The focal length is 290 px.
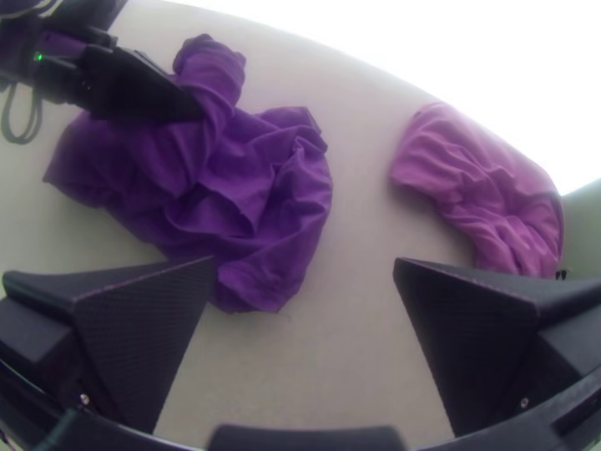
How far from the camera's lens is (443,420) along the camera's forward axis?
23.5 centimetres

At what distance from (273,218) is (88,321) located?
0.537 feet

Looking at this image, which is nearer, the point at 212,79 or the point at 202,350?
the point at 212,79

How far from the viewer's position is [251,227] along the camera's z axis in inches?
7.55

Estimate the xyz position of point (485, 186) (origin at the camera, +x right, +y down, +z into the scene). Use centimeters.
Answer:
(19.9, -3.7, 26.1)

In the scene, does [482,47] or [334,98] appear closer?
[334,98]

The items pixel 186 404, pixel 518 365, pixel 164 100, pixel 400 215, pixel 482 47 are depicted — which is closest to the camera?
pixel 518 365

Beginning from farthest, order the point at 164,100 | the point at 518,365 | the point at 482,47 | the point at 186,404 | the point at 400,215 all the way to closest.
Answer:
the point at 482,47 → the point at 400,215 → the point at 186,404 → the point at 164,100 → the point at 518,365

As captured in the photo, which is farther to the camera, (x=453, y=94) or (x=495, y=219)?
(x=453, y=94)

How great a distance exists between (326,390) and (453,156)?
0.863 feet

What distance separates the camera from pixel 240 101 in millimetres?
293

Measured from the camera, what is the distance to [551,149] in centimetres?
45.9

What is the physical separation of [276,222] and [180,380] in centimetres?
17.5

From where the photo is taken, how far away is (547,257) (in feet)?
0.76

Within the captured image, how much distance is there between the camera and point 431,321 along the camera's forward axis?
7.9cm

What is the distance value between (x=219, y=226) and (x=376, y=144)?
20.0 centimetres

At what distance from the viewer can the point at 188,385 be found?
0.721ft

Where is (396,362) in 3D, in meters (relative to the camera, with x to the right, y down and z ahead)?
(0.092, 0.137, 0.248)

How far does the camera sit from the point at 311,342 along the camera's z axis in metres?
0.24

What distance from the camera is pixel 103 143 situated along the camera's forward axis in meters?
0.18

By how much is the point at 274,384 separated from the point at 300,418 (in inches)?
1.71

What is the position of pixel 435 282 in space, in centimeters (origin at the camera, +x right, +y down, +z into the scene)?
(3.9, 1.7, 7.6)

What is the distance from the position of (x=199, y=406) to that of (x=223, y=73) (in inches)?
11.22
